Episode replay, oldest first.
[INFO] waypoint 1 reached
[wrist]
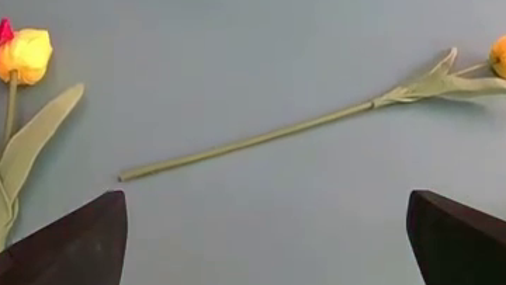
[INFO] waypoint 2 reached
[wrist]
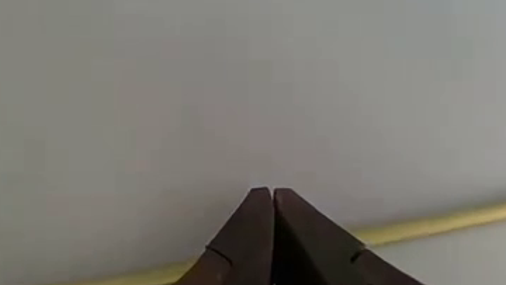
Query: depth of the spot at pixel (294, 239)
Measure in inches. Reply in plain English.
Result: The spot at pixel (294, 239) has a depth from the camera of 3.2 in.
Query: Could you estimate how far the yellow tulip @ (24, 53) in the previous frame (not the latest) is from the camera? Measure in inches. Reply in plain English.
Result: The yellow tulip @ (24, 53) in the previous frame (not the latest) appears at a camera distance of 11.1 in.
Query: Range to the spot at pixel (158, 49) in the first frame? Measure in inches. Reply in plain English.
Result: The spot at pixel (158, 49) in the first frame is at a depth of 13.2 in.
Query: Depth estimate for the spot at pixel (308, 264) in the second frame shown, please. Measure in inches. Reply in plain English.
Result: The spot at pixel (308, 264) in the second frame shown is at a depth of 2.9 in.
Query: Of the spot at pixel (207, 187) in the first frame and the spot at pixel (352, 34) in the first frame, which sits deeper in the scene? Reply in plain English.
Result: Of the spot at pixel (207, 187) in the first frame and the spot at pixel (352, 34) in the first frame, the one with the larger depth is the spot at pixel (352, 34) in the first frame.
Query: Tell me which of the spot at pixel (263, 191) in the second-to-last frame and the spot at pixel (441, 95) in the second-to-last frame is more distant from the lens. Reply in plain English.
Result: Of the spot at pixel (263, 191) in the second-to-last frame and the spot at pixel (441, 95) in the second-to-last frame, the one with the larger depth is the spot at pixel (441, 95) in the second-to-last frame.
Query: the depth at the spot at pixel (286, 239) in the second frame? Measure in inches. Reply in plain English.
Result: The spot at pixel (286, 239) in the second frame has a depth from the camera of 3.3 in.
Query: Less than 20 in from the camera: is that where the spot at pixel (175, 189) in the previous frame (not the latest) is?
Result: yep
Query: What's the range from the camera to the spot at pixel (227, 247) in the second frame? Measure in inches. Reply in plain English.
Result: The spot at pixel (227, 247) in the second frame is at a depth of 2.9 in.
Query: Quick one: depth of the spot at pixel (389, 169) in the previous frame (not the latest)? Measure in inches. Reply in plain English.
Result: The spot at pixel (389, 169) in the previous frame (not the latest) appears at a camera distance of 11.4 in.
